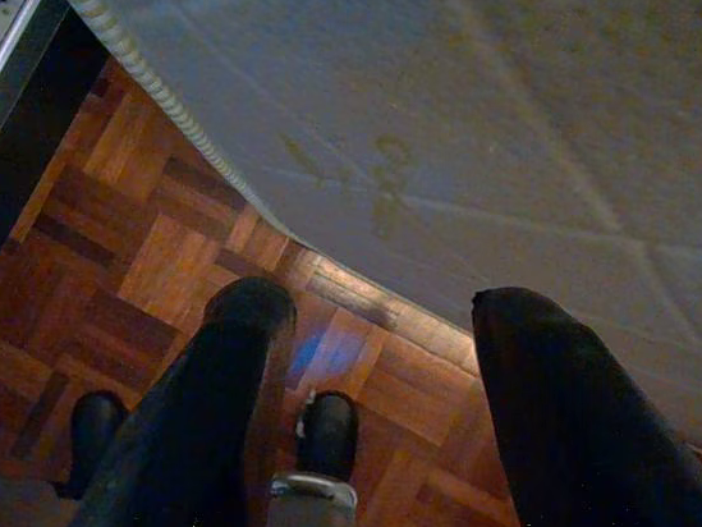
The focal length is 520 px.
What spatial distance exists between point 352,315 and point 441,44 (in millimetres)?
565

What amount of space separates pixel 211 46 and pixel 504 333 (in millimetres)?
147

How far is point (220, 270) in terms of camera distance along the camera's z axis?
676 mm

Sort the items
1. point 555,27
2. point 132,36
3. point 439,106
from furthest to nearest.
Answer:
point 132,36
point 439,106
point 555,27

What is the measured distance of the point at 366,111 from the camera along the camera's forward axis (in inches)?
6.60

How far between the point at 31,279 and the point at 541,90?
0.74 metres

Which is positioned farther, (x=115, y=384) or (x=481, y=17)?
(x=115, y=384)

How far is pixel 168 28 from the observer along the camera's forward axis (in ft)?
0.60

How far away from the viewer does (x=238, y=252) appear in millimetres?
676

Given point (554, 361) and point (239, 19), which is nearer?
point (554, 361)

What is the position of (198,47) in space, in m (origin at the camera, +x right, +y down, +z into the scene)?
(-0.054, -0.077, 0.187)

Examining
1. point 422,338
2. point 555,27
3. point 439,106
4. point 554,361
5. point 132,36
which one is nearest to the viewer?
point 554,361

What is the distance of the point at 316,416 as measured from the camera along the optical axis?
0.64 metres

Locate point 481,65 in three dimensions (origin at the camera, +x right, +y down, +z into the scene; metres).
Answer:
(0.029, -0.044, 0.114)

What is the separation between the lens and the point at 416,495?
2.145 feet

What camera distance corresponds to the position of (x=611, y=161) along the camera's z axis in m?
0.12

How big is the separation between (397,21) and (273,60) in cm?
6.3

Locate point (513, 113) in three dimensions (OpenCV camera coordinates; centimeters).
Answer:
(4.0, -3.7, 12.5)

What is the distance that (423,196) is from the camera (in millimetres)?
220

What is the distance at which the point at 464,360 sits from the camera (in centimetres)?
65.5

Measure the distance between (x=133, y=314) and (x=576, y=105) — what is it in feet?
2.19

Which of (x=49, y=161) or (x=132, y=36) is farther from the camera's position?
(x=49, y=161)
